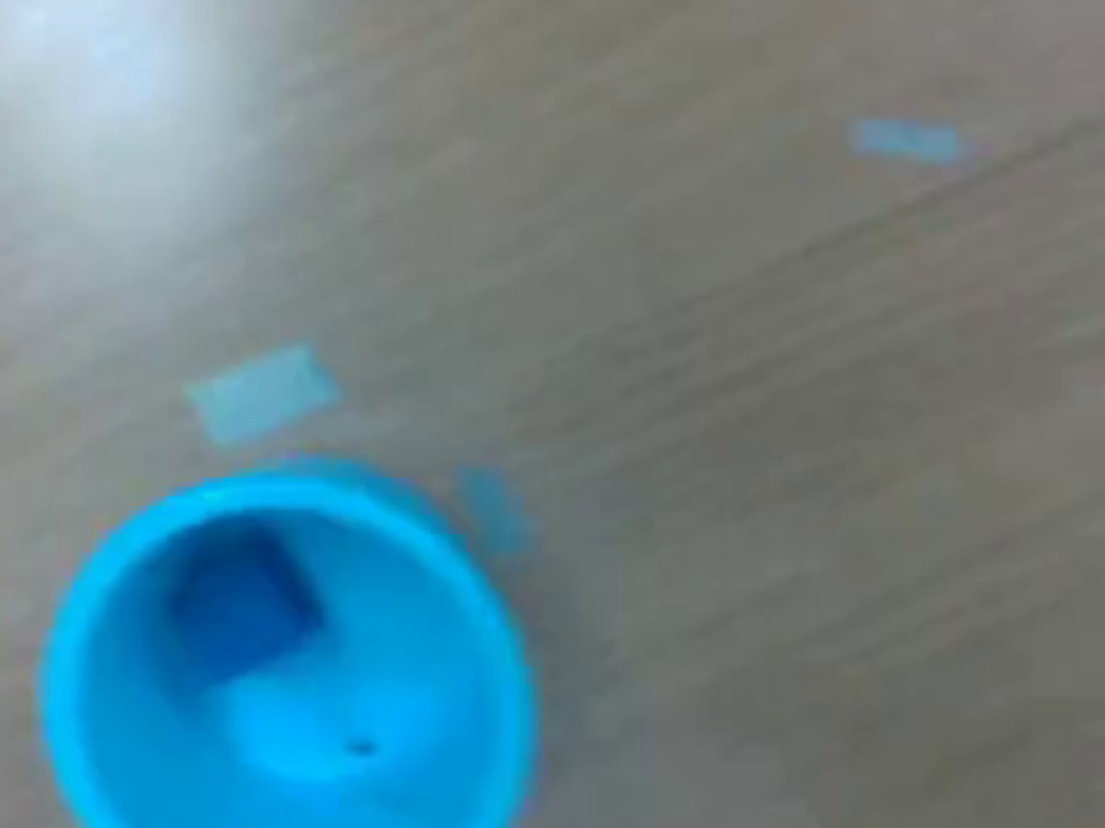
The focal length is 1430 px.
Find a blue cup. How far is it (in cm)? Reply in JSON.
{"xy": [299, 789], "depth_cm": 35.9}
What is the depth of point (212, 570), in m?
0.343
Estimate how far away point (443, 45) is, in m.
0.328
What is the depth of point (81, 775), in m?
0.300
